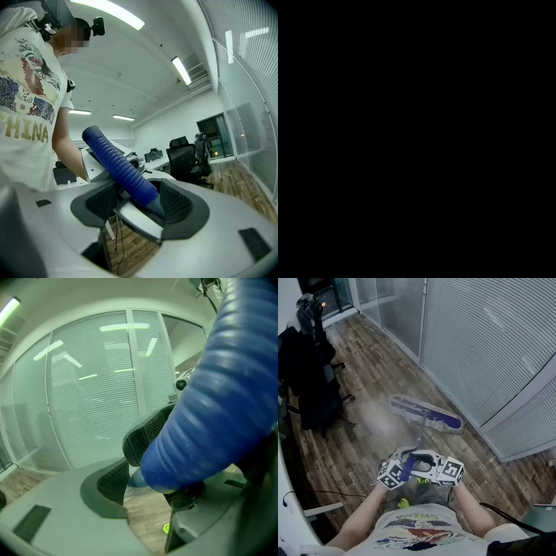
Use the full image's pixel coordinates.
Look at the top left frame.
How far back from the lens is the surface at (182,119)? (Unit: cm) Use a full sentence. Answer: In this image, the depth of the surface at (182,119) is roughly 356.0 cm.
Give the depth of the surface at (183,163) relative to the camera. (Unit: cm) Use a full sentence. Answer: From the lens, the surface at (183,163) is about 126.9 cm away.
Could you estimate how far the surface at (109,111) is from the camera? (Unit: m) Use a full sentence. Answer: Measured from the camera, the surface at (109,111) is 4.129 m away.
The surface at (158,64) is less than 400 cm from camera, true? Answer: yes
